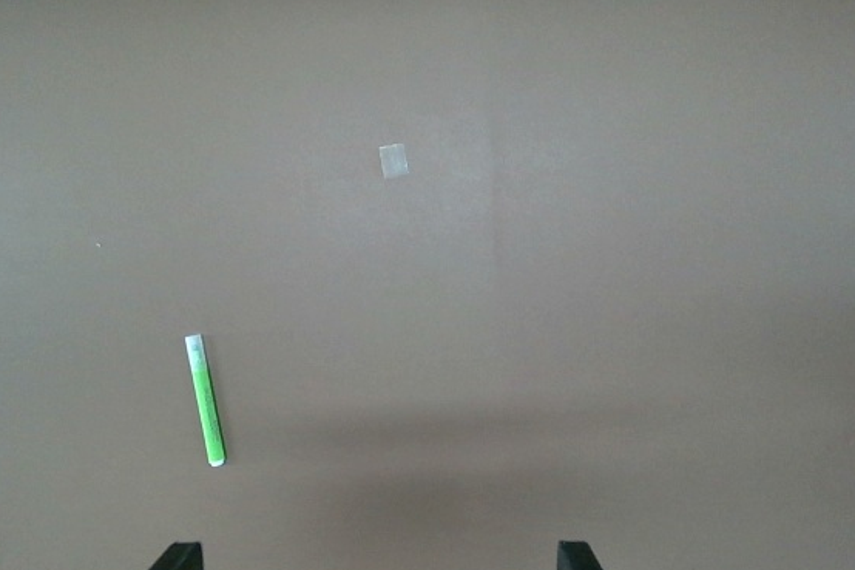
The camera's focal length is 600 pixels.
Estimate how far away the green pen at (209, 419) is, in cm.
60.0
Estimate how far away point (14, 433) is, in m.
0.611
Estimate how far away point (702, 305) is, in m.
0.562
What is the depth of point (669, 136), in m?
0.550
